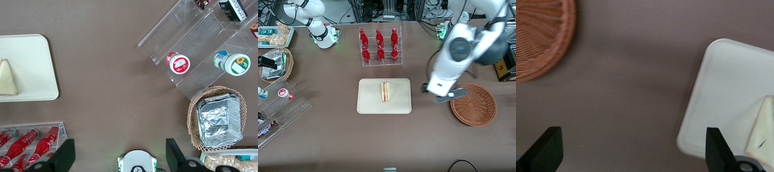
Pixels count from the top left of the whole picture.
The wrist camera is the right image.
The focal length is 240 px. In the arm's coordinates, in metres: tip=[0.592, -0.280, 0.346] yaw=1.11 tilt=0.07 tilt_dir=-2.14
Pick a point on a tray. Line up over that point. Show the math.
Tray: pixel (734, 80)
Going straight down, the gripper lands at: (658, 50)
Gap right in the picture: about 0.156 m
Gap up in the picture: about -0.063 m
Picture right, in the arm's axes = (cos(yaw), sin(yaw)) = (cos(1.11), sin(1.11)) = (0.445, 0.896)
Picture up, in the arm's axes = (-sin(yaw), cos(yaw)) = (-0.896, 0.445)
Move = gap right * picture right + gap up * picture up = 0.156 * (0.445, 0.896) + (-0.063) * (-0.896, 0.445) = (0.126, 0.112) m
New position = tip + move = (0.592, -0.280) + (0.126, 0.112) = (0.718, -0.168) m
Length of the move = sqrt(0.126^2 + 0.112^2) = 0.169 m
Already lined up (within 0.02 m)? 0.169 >= 0.02, so no
